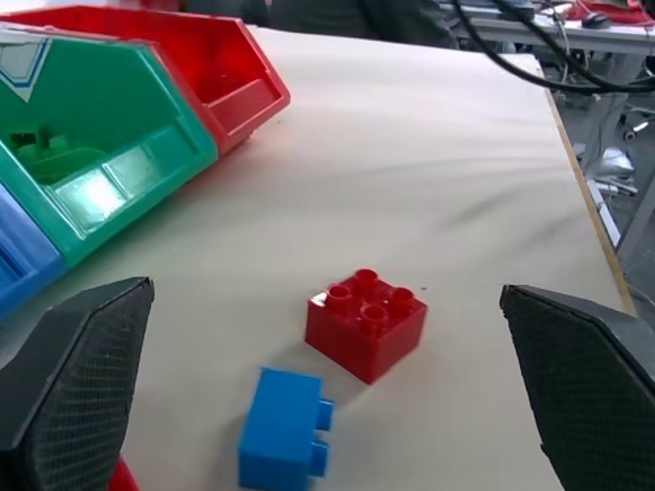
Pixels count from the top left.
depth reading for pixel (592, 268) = 256 mm
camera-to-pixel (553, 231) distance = 285 mm
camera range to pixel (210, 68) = 379 mm
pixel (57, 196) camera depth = 184 mm
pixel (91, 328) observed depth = 71 mm
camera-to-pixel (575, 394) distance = 80 mm
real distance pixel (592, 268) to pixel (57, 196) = 240 mm
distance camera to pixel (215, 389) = 166 mm
